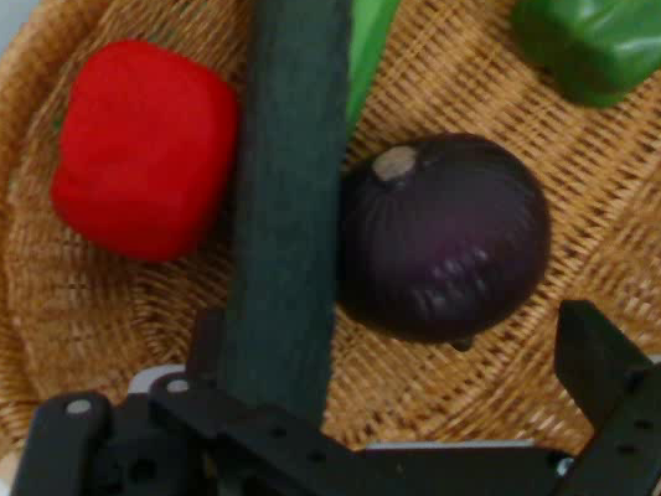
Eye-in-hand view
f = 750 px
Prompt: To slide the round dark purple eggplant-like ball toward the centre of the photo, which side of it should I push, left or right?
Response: right

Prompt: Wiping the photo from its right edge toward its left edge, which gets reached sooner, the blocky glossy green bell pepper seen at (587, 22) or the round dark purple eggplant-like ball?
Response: the blocky glossy green bell pepper

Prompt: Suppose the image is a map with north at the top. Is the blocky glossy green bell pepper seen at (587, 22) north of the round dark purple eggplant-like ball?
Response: yes

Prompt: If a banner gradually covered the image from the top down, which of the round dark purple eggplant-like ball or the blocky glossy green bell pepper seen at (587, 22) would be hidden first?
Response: the blocky glossy green bell pepper

